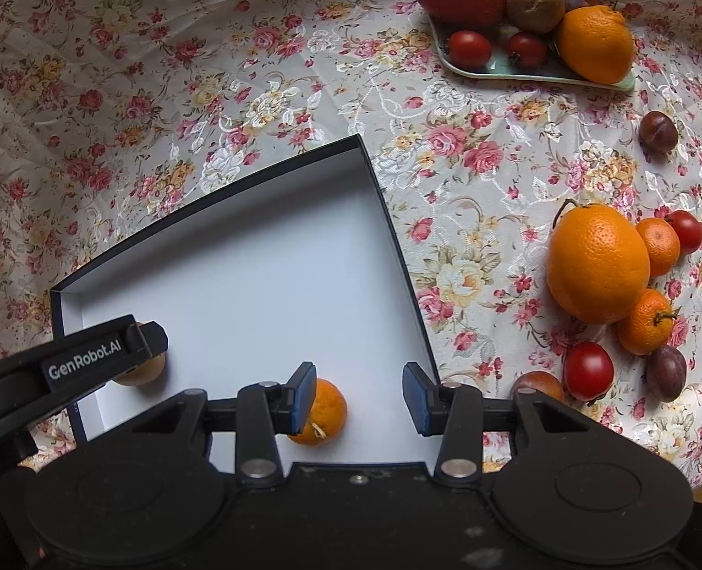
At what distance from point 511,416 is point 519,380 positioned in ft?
0.36

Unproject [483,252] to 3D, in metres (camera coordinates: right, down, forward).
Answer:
(0.085, -0.021, 0.207)

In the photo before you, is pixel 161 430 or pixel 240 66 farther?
pixel 240 66

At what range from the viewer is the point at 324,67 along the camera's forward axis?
0.25m

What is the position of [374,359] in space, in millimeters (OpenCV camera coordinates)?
(14, 47, 212)

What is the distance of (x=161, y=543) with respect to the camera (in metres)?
0.03

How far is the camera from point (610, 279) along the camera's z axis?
137 mm

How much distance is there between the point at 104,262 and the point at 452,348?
0.923 feet

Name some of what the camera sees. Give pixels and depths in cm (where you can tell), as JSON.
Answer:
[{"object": "small tangerine", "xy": [326, 410], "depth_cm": 18.9}, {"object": "floral cloth", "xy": [168, 101], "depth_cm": 26.9}, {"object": "plate", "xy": [535, 73], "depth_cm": 20.6}, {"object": "kiwi", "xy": [141, 375]}]

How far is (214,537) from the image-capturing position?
0.126 feet

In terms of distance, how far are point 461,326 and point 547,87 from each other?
0.676ft

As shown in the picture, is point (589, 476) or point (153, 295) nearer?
point (589, 476)

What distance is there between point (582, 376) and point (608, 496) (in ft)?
0.51

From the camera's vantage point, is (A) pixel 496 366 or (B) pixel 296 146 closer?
(A) pixel 496 366

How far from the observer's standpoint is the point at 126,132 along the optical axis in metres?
0.27

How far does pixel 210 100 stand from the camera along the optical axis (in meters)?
0.28

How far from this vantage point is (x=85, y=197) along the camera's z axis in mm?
283

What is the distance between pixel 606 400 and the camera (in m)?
0.18
